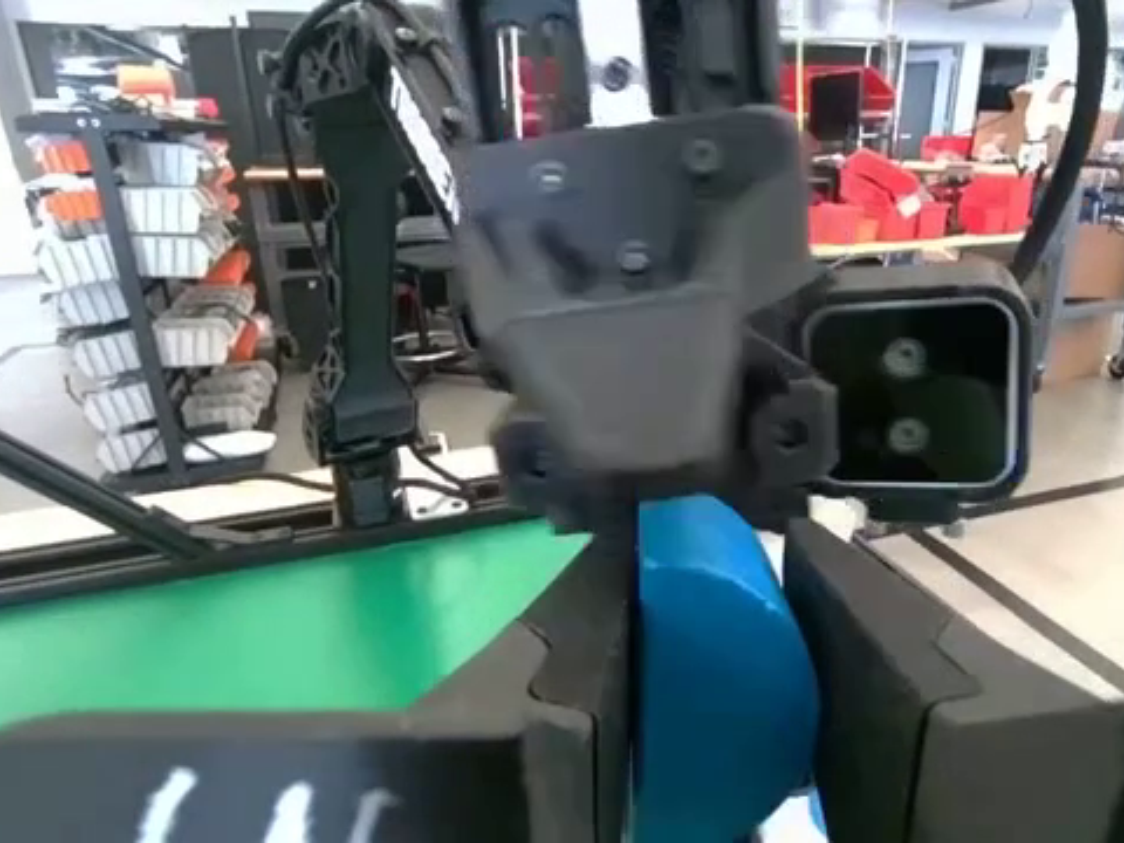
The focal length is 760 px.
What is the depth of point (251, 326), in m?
2.863
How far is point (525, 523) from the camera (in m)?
0.664
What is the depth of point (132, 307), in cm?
218.3
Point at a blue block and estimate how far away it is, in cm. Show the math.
Position in the image: (727, 666)
Edges: (641, 668), (814, 673)
Apparent span = √((814 − 641)² + (673 − 668)²) = 173 px
True span ≈ 1.9 cm
Depth = focal length × true span / apparent span = 760 × 1.9 / 173 = 8.3 cm
